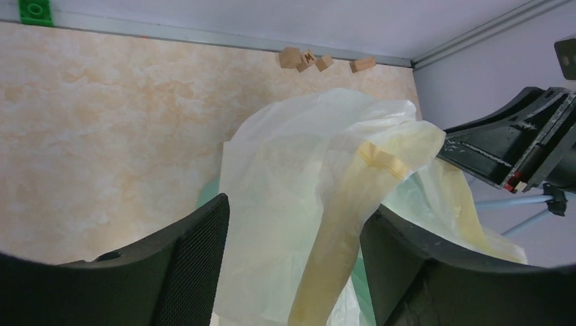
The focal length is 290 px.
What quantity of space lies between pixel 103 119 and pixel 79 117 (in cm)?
2.7

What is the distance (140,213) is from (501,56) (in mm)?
845

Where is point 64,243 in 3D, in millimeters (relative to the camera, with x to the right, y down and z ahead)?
(-279, 98, 354)

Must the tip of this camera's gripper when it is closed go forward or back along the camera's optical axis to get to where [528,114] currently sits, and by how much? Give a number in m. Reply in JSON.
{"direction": "forward", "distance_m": 0.115}

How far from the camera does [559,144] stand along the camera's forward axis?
0.826 ft

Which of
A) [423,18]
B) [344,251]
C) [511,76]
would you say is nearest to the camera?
[344,251]

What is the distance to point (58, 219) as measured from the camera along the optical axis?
35.5cm

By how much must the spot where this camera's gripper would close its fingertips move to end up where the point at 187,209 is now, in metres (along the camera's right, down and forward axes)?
(-0.158, 0.051, 0.292)

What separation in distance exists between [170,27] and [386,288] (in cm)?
51.2

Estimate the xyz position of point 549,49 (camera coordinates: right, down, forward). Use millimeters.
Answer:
(561, -249, 636)

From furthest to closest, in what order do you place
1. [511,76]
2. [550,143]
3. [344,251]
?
1. [511,76]
2. [550,143]
3. [344,251]

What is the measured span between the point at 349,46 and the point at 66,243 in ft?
2.112

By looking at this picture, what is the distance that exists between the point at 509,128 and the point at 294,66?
15.82 inches

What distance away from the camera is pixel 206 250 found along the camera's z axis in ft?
0.356

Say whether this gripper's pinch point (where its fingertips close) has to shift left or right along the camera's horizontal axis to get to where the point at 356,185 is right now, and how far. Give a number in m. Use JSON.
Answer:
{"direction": "right", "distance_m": 0.026}

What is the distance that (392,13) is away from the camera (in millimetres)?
583

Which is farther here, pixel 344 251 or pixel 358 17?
pixel 358 17

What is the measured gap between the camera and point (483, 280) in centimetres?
4.9

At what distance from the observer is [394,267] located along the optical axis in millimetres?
91

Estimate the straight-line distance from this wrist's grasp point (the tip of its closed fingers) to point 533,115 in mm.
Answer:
253

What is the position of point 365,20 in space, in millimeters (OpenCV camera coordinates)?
(146, -287, 589)

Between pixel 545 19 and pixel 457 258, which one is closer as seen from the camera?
pixel 457 258

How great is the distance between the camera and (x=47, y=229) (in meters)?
0.348

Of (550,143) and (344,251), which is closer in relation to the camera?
(344,251)

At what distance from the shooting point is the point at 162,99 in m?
0.443

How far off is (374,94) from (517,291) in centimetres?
71.9

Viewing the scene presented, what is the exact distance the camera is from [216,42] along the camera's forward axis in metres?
0.511
